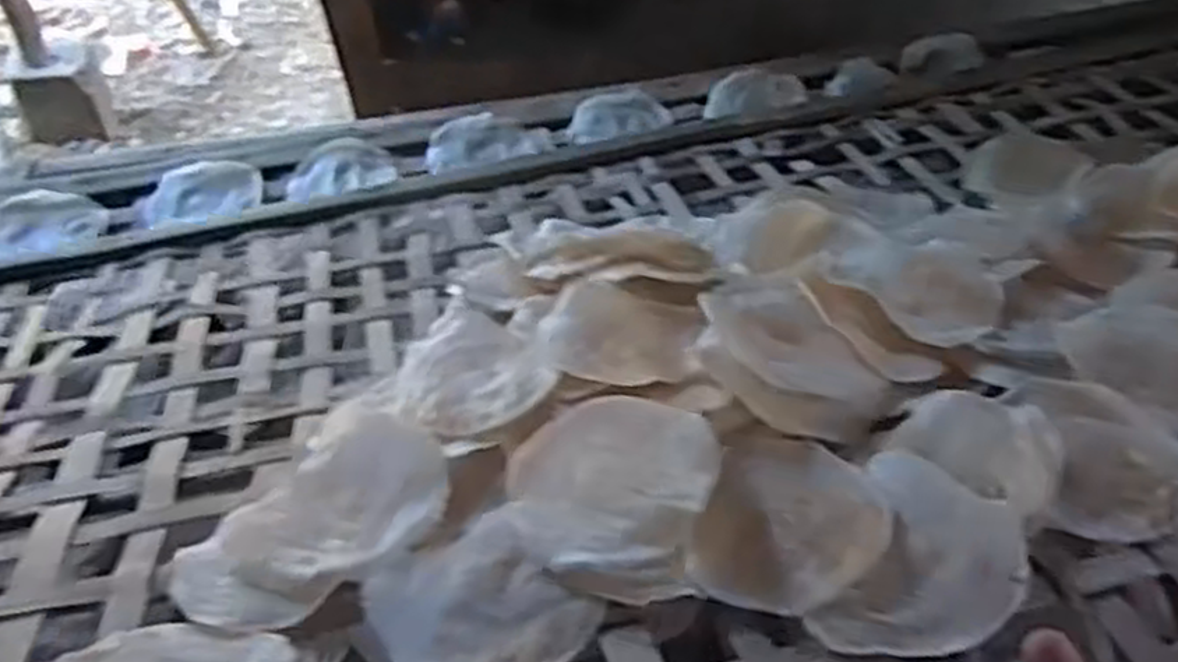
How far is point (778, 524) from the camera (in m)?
0.36
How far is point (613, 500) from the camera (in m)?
0.35
